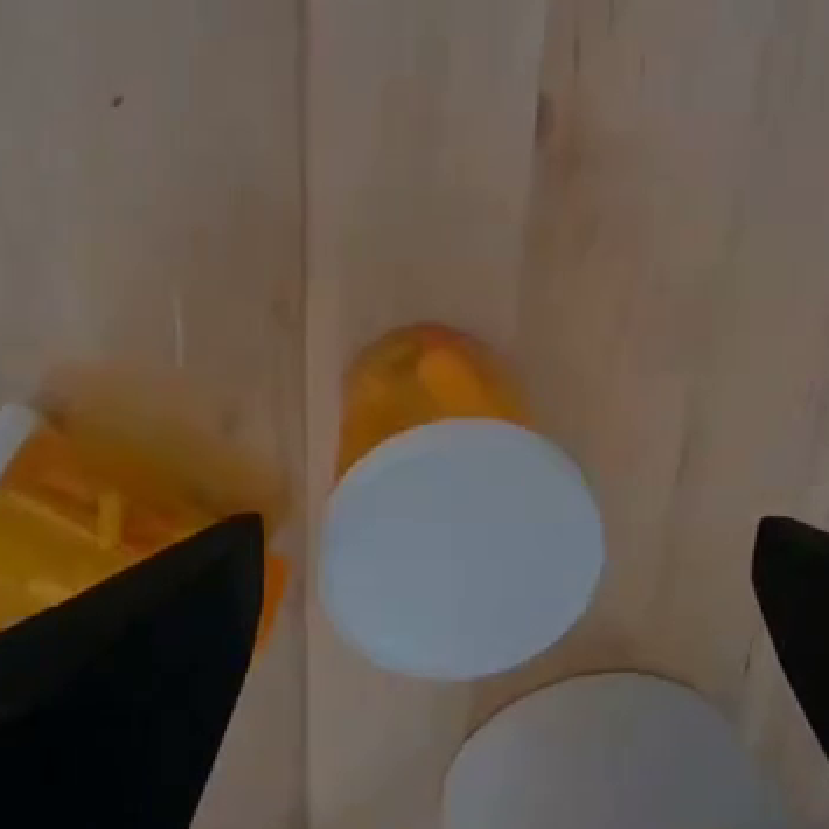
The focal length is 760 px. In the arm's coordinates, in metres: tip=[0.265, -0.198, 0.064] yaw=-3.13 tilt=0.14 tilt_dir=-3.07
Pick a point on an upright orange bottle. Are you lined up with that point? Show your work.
Upright orange bottle: at (449, 505)
Going straight down, the gripper lands at: (515, 536)
Error right in the picture: about -0.010 m
Error up in the picture: about 0.005 m
Picture right, in the arm's axes = (cos(yaw), sin(yaw)) = (cos(-3.13), sin(-3.13)) = (-1.000, -0.012)
Picture up, in the arm's axes = (-sin(yaw), cos(yaw)) = (0.012, -1.000)
Move = error right * picture right + error up * picture up = -0.010 * (-1.000, -0.012) + 0.005 * (0.012, -1.000) = (0.010, -0.005) m
Target = tip + move = (0.265, -0.198) + (0.010, -0.005) = (0.275, -0.203) m
Length of the move = sqrt(0.010^2 + (-0.005)^2) = 0.011 m
Lined up (within 0.02 m)? 0.011 < 0.02, so yes
